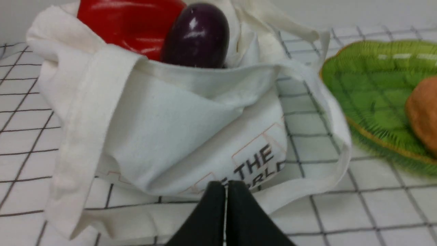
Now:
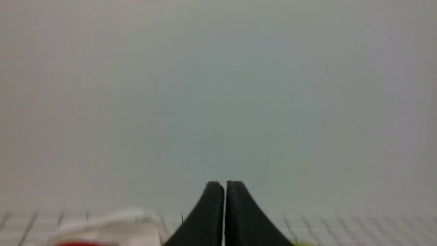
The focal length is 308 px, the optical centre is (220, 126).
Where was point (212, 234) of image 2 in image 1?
on the gripper
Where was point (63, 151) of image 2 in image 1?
out of view
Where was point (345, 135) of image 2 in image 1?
out of view
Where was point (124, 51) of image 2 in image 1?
out of view
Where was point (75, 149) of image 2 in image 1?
out of view
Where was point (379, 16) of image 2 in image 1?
out of view
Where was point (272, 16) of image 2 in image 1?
out of view
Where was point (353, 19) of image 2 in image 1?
out of view
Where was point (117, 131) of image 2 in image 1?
out of view
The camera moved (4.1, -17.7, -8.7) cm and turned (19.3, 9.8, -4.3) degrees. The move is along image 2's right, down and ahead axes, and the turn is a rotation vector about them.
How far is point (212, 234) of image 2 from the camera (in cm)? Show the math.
Same point in image 1: it moves with the camera, so can't triangulate
Estimated depth ~ 7.9 cm
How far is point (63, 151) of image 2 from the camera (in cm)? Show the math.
Same point in image 1: out of view, so can't triangulate
Estimated depth ~ 52.5 cm
